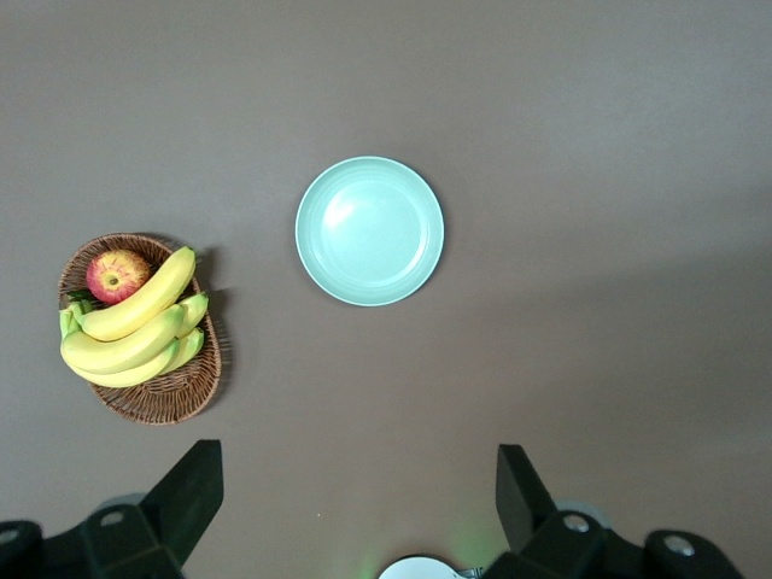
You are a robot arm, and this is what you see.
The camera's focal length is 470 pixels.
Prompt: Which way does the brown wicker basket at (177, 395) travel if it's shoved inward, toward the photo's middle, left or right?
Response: right

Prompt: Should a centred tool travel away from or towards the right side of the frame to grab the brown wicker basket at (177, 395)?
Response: away from

